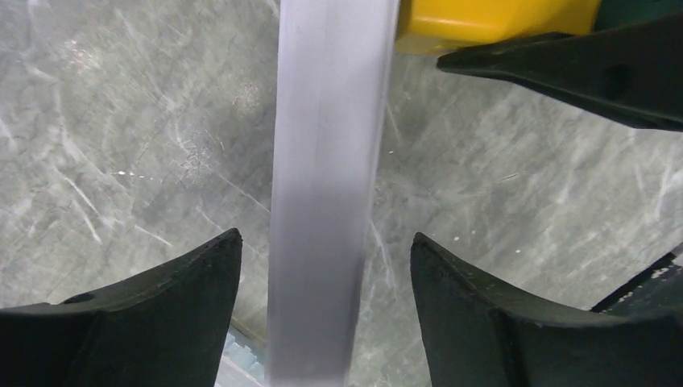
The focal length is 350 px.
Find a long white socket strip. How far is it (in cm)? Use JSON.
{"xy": [337, 32], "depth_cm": 8.7}
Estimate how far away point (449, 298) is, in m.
0.095
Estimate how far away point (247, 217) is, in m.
0.183
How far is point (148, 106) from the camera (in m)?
0.158
